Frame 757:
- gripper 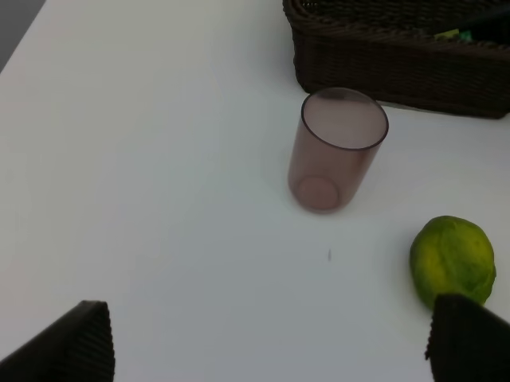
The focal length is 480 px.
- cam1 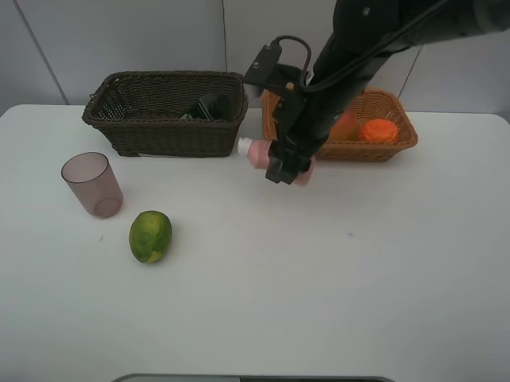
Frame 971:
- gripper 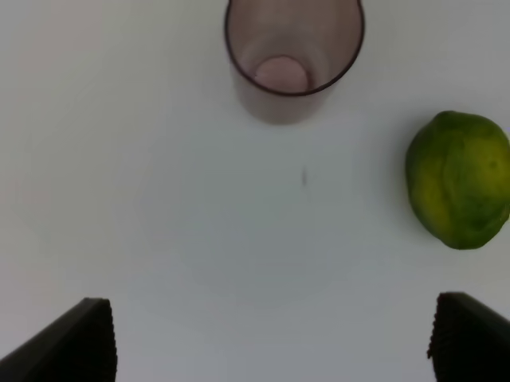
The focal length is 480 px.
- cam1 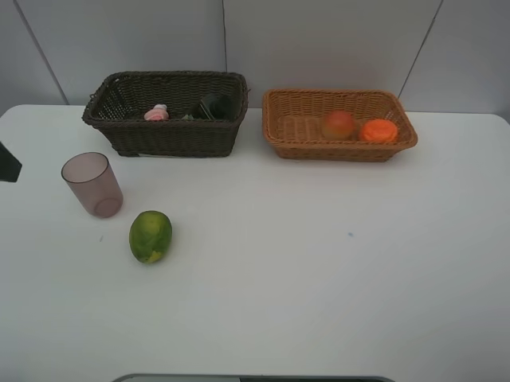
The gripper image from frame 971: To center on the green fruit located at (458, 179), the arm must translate right.
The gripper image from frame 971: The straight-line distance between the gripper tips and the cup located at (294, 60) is 0.247 m.
